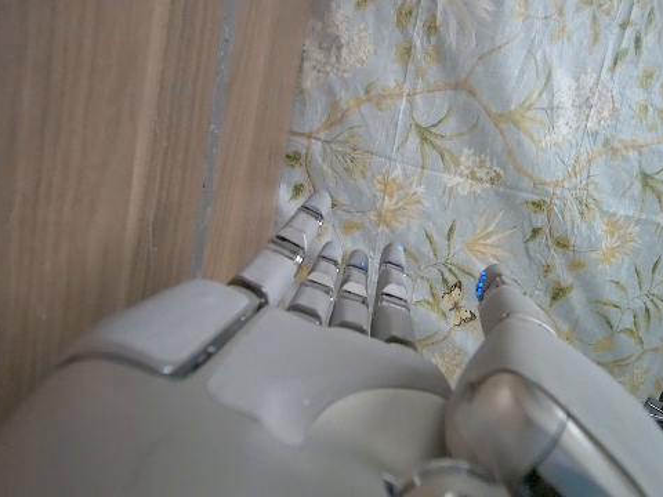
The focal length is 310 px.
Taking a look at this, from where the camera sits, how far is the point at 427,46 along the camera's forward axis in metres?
0.476

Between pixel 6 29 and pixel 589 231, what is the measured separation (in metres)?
0.701

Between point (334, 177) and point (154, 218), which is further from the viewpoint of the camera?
point (334, 177)

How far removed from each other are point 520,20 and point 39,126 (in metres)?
0.585

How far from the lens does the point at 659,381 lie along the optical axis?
0.568m

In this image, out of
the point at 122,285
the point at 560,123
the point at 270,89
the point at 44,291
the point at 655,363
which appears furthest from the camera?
the point at 655,363

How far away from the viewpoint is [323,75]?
0.495 meters

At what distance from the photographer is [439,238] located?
533 millimetres

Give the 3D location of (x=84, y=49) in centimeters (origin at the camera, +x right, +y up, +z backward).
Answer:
(-9.8, 7.4, -14.2)

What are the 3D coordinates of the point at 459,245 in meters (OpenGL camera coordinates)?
(0.236, 0.006, -0.534)

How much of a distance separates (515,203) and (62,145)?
572 millimetres

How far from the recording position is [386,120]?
0.501m

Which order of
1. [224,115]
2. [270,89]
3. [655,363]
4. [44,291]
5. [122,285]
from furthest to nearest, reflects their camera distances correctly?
[655,363], [270,89], [224,115], [122,285], [44,291]

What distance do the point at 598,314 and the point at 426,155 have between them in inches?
18.01

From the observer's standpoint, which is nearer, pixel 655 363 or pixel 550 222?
pixel 550 222

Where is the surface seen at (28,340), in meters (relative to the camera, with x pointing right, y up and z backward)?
(-0.121, -0.035, -0.142)

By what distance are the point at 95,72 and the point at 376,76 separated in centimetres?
42.4

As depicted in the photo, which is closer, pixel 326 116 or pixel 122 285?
pixel 122 285

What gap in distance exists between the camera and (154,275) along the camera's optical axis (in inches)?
8.64

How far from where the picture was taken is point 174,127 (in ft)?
0.696

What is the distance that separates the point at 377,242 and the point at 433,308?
0.159 m

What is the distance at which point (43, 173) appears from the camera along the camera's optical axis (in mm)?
136

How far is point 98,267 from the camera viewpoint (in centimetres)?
17.2
